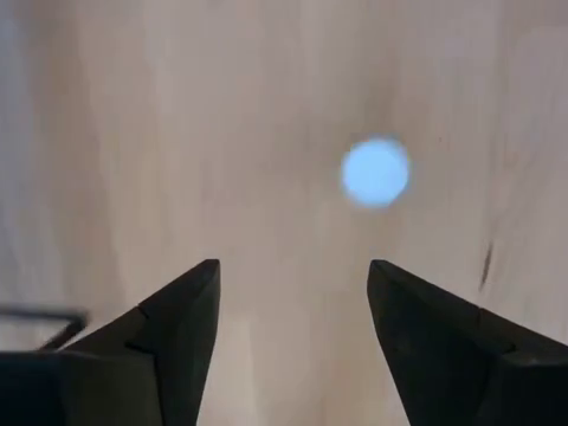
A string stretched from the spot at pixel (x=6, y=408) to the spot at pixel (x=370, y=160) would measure 14.6 centimeters.
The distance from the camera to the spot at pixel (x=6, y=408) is 3.4 centimeters.
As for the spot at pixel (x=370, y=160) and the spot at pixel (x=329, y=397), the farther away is the spot at pixel (x=329, y=397).
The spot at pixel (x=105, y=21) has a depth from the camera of 22.8 centimeters.
